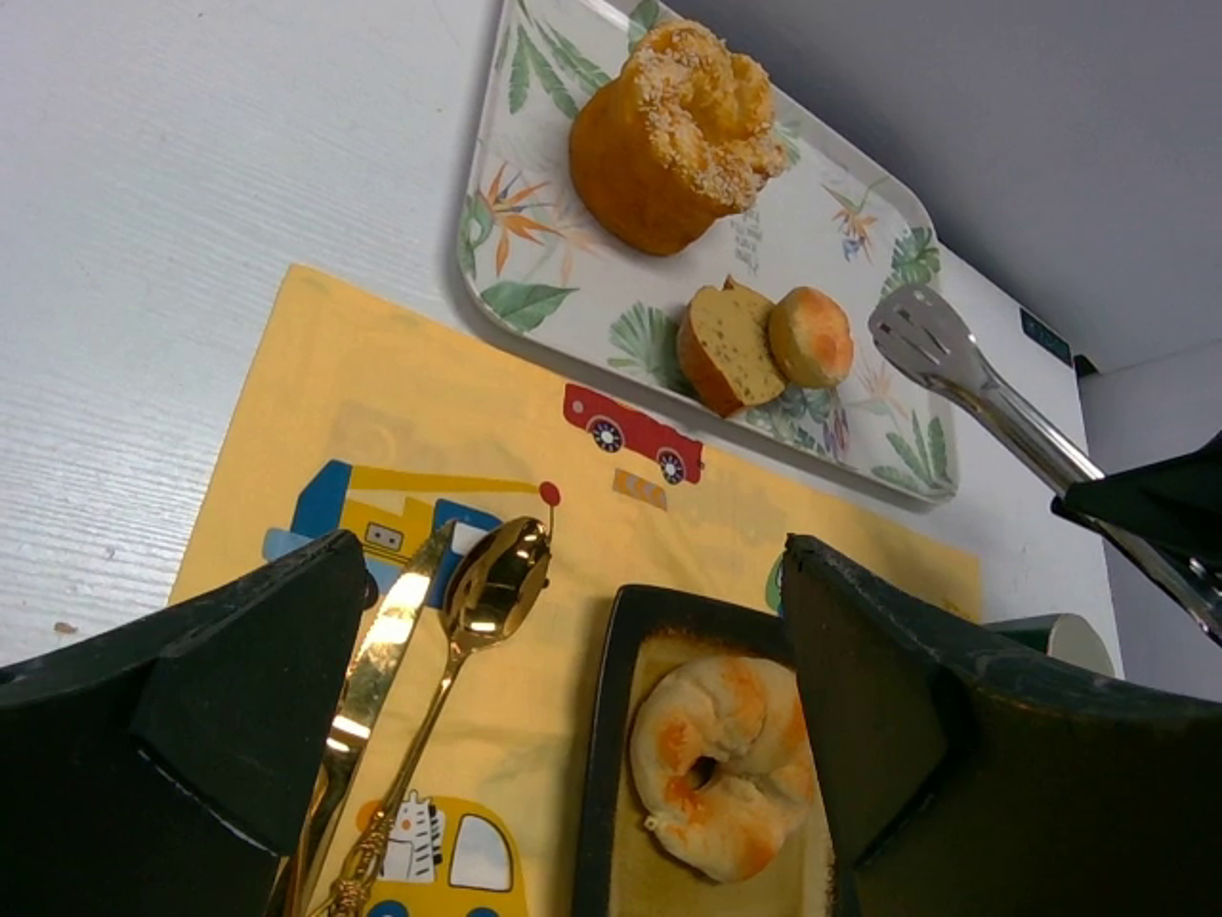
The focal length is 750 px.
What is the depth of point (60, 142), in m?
0.305
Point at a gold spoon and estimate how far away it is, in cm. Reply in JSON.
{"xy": [499, 581], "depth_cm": 33.6}
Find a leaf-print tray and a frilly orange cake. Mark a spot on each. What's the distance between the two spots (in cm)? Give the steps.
Leaf-print tray: pixel (837, 228), depth ≈ 61.3 cm
Frilly orange cake: pixel (676, 151), depth ≈ 40.0 cm
Gap in the image plane ≈ 15.7 cm
Depth gap = 61.3 - 40.0 = 21.3 cm
Total distance = √(gap in the image plane² + depth gap²) = √(15.7² + 21.3²) = 26.5 cm
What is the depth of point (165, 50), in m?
0.340
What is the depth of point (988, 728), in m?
0.069
